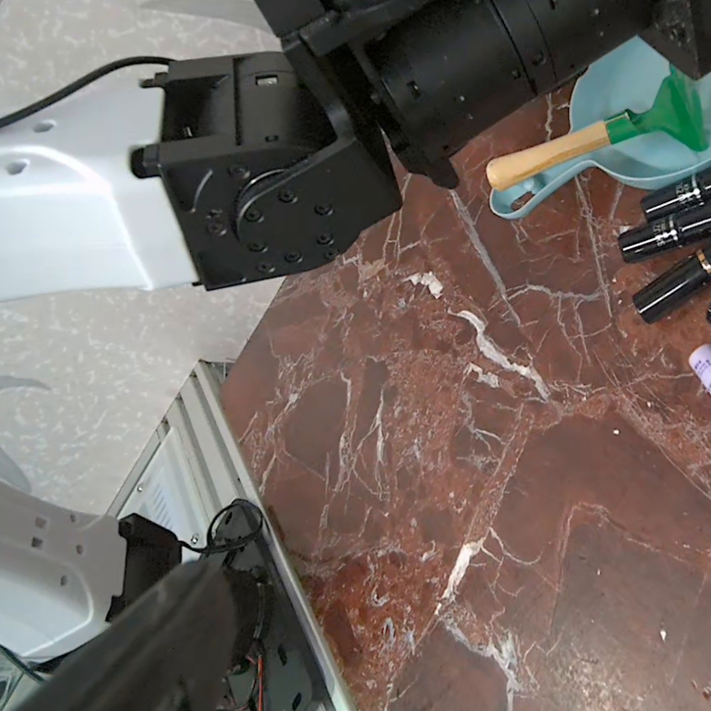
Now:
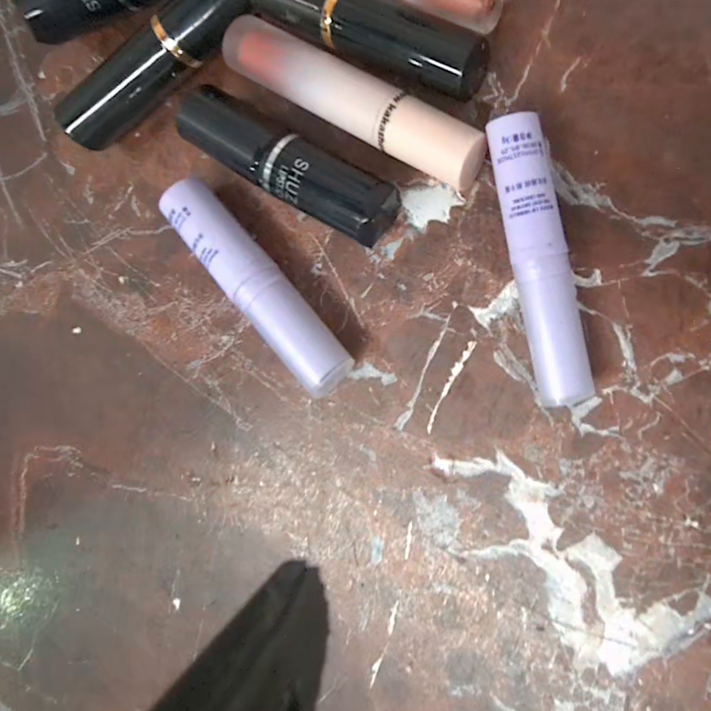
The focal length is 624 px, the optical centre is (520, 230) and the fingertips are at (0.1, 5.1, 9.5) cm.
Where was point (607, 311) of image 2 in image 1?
out of view
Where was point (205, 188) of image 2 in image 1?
out of view
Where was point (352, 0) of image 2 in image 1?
out of view
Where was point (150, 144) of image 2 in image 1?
[677, 324]
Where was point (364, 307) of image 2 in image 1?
out of view
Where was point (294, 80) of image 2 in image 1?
out of view
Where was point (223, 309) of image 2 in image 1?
out of view
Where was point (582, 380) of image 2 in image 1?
out of view
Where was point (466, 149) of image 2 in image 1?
out of view
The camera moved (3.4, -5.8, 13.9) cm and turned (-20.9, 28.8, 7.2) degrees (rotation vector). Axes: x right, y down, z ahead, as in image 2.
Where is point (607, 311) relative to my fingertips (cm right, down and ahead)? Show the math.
Match in image 1: out of view, so can't triangulate
Depth ≈ 19.4 cm
Right of the camera ≈ 2.7 cm
Down from the camera ≈ 2.3 cm
From the fingertips = (right, down, depth) - fingertips = (2.7, 2.3, 19.4) - (0.1, 5.1, 9.5) = (2.6, -2.8, 9.9) cm
Between the fingers? no
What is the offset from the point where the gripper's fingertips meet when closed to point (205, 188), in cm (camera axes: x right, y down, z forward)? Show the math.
Match in image 1: out of view, so can't triangulate
Depth ≈ 21.1 cm
Right of the camera = (x - centre x) · depth / focal length = (205 - 520) · 21.1 / 624 = -10.7 cm
Down from the camera = (y - centre y) · depth / focal length = (188 - 230) · 21.1 / 624 = -1.4 cm
From the fingertips = (right, down, depth) - fingertips = (-10.7, -1.4, 21.1) - (0.1, 5.1, 9.5) = (-10.8, -6.5, 11.6) cm
Between the fingers? no
